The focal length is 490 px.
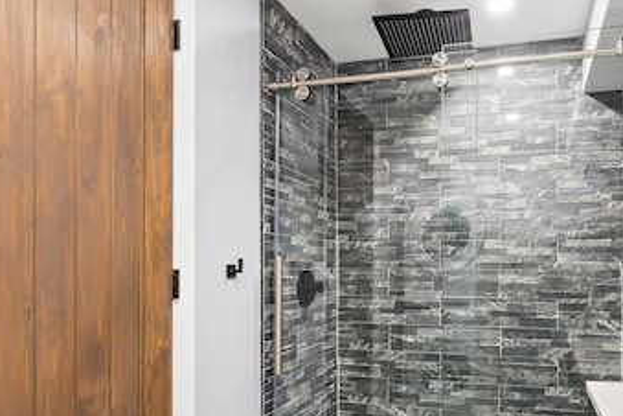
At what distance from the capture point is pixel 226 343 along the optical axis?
1.89 meters

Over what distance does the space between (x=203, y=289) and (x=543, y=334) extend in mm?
1587

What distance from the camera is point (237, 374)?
76.4 inches

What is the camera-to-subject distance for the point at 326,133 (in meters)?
2.36

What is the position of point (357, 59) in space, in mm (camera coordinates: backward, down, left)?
(-2881, -811, -287)

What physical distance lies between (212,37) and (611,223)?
1.89 meters

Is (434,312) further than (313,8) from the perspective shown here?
No

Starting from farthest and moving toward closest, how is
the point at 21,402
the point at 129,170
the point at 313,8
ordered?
the point at 313,8 > the point at 129,170 > the point at 21,402

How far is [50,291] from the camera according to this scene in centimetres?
133

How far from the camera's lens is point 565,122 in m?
2.30

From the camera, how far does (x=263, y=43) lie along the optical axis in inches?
89.6

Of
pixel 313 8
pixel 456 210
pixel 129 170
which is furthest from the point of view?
pixel 313 8

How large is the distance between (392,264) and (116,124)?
46.3 inches

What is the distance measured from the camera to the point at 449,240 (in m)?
2.01

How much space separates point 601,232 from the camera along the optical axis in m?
2.15

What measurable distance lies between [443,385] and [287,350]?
2.34 ft

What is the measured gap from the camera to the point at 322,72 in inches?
108

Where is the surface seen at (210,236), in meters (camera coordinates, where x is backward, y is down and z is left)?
(-1.85, 0.11, 0.33)

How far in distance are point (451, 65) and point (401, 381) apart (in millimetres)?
1390

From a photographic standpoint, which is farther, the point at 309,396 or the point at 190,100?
the point at 309,396

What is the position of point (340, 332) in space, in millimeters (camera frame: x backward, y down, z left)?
(-2345, 605, -152)

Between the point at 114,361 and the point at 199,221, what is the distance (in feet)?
1.72

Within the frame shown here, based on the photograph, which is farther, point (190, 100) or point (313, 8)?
point (313, 8)
